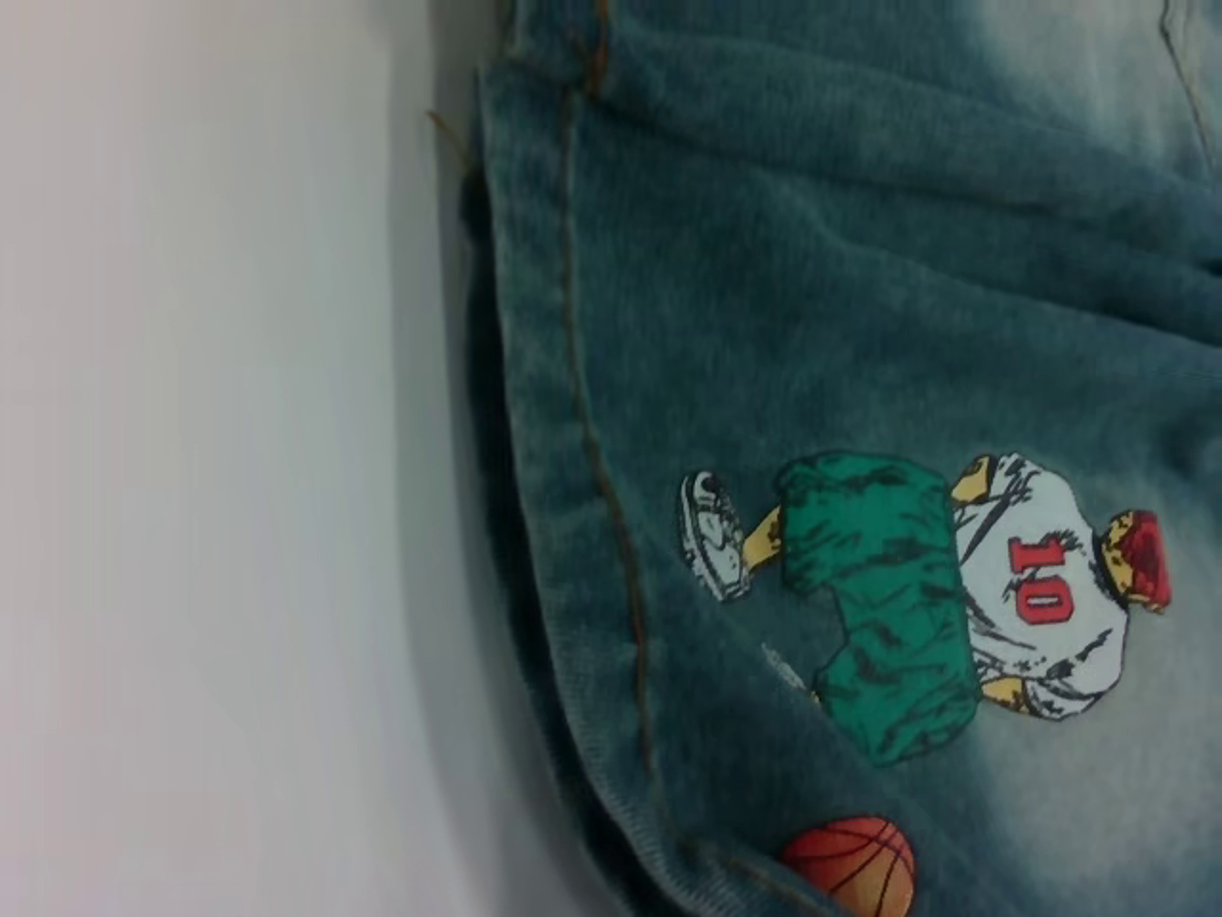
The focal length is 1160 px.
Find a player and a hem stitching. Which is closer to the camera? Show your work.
Player: pixel (955, 595), depth ~ 24.5 cm
Hem stitching: pixel (602, 480), depth ~ 18.9 cm
Compare the depths: 18.9 < 24.5
Answer: hem stitching
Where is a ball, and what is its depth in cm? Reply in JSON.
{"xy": [850, 866], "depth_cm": 20.3}
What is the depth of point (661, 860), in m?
0.18
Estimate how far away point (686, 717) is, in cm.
18.8
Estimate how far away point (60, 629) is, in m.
0.14
